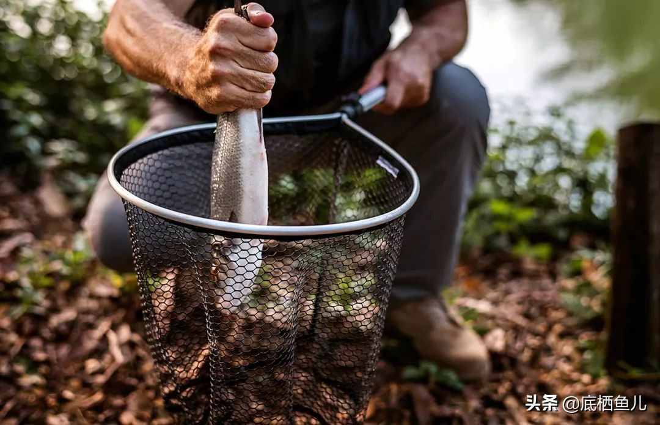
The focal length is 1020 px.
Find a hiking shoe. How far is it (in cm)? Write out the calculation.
Position in the image: (442, 338)
Opposite edges: (395, 305), (489, 372)
Apparent size = √((489 − 395)² + (372 − 305)²) = 115 px
Real size ≈ 24.2 cm
Distance from the camera = focal length × real size / apparent size = 1020 × 24.2 / 115 = 214.6 cm
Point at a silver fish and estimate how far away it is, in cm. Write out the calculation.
Position in the image: (238, 199)
Opposite edges: (234, 306), (240, 109)
Apparent size = √((240 − 234)² + (306 − 109)²) = 197 px
Real size ≈ 29.5 cm
Distance from the camera = focal length × real size / apparent size = 1020 × 29.5 / 197 = 152.7 cm
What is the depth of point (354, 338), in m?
1.62
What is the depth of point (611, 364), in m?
2.15
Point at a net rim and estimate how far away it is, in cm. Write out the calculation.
Position in the image: (270, 228)
Opposite edges: (112, 186), (418, 194)
Apparent size = √((418 − 112)² + (194 − 186)²) = 306 px
Real size ≈ 42.7 cm
Distance from the camera = focal length × real size / apparent size = 1020 × 42.7 / 306 = 142.3 cm
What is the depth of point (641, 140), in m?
2.11
